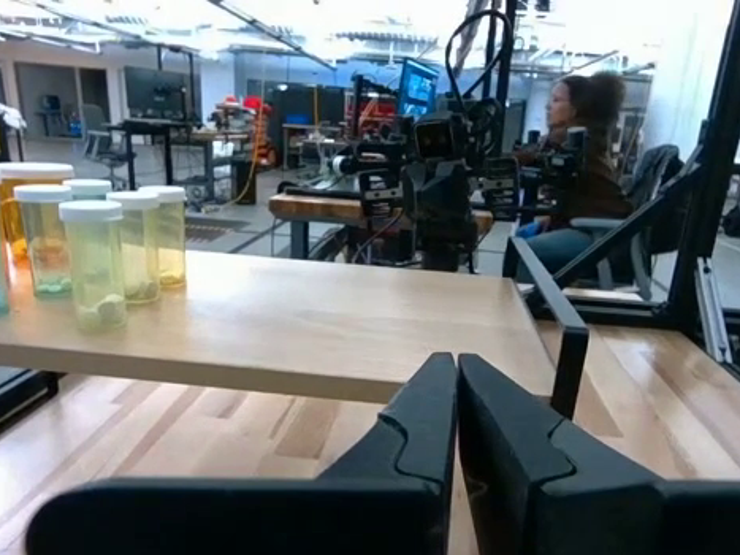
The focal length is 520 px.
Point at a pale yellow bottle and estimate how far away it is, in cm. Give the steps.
Pixel: (168, 192)
Opposite edges: (161, 186), (183, 284)
Span in pixels = sqrt((183 - 161)^2 + (284 - 186)^2) = 100 px
Real span ≈ 6.5 cm
Distance from the camera = focal length * real span / span in pixels = 520 * 6.5 / 100 = 33.8 cm
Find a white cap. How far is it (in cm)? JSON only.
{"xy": [87, 211], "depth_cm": 24.7}
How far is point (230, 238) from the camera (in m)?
4.207
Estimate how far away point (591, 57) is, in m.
4.608
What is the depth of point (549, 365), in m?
0.258
